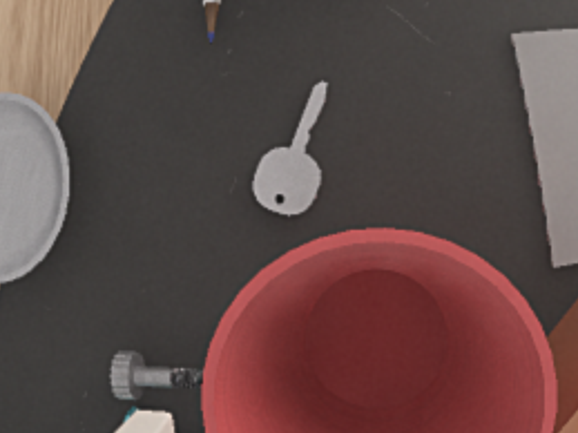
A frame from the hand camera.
[request] i need the depth for the cup seen at 378,396
[reply] 211 mm
[request] Could you estimate how far the key seen at 291,166 is from the camera?
[reply] 217 mm
[request] How far is it from the key seen at 291,166 over to the cup seen at 378,396?
[reply] 94 mm
[request] Tell me how far into the scene the bolt seen at 139,376 sits, measured from the camera.
[reply] 215 mm
[request] distance camera the spot at pixel 135,77
[reply] 231 mm
[request] depth from camera for the spot at pixel 521,271
[reply] 208 mm
[request] Length of the straight line joining the bolt seen at 139,376 and the spot at pixel 561,77?
[reply] 203 mm
